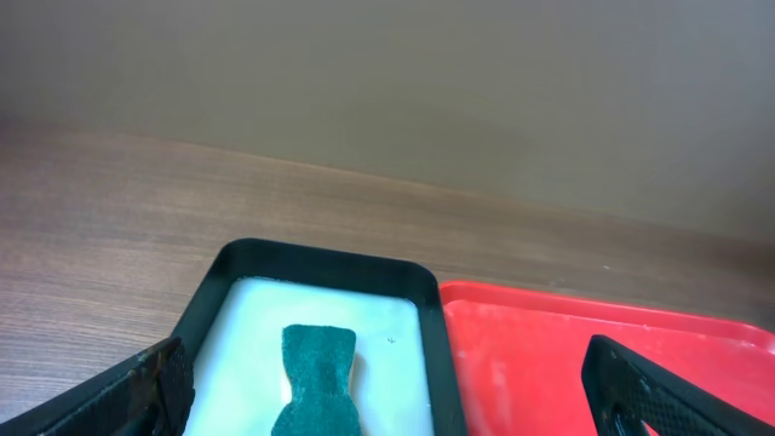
Query: To center the gripper on the sponge, go left or right?
A. right
B. left
Result: B
Query: Where's the red tray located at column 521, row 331 relative to the claw, left or right?
A. right
B. left
Result: A
Query: How far forward, along the gripper's axis, is the sponge from the tips of the jaws?
A. 14.4 cm
B. 5.3 cm
C. 23.9 cm
D. 8.7 cm
Result: D
Query: Would a 30 cm advance of the TCP along its approach vector fall short of the red tray?
A. No
B. Yes
Result: A
